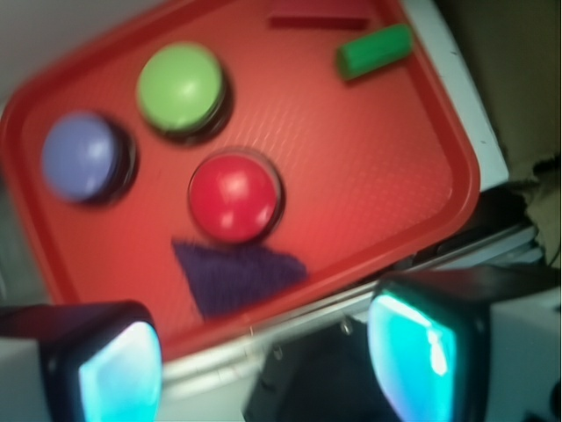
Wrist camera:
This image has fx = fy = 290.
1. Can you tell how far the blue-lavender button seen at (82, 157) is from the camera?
9.8 in
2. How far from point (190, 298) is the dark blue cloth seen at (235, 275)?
2.1 in
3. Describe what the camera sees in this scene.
A red tray holds three round, domed buttons in green, blue-lavender and red, along with a dark purple cloth, a green cylinder and a flat red block. Two gripper fingers with glowing blue-green tips reach in from the bottom corners of the view.
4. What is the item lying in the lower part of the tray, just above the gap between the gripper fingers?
A piece of dark purple cloth
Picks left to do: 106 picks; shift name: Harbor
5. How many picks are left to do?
106 picks
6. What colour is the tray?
Red
